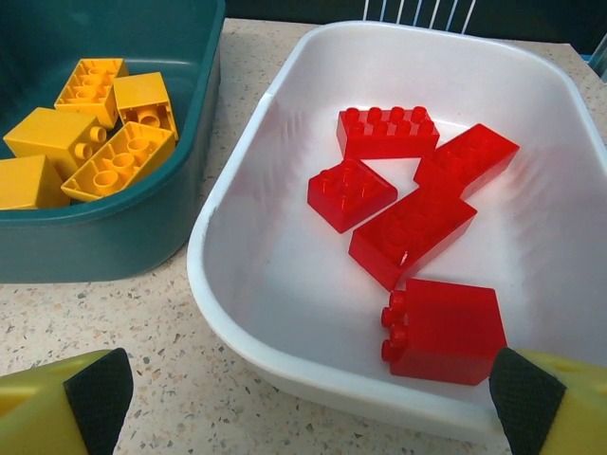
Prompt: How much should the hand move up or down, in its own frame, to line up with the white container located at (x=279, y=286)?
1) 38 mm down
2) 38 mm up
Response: 1

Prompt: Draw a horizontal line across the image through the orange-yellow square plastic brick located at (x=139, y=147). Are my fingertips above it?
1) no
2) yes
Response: 1

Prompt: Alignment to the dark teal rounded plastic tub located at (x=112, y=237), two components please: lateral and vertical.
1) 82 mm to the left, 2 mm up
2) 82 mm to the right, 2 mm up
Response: 1

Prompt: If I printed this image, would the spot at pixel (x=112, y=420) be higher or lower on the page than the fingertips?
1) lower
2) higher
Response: 1

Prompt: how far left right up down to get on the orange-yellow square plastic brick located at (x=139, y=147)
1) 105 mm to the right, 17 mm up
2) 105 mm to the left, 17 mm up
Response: 2

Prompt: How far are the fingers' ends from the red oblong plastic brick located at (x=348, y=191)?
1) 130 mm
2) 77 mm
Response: 1

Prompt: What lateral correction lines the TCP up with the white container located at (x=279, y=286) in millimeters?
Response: 15 mm to the left

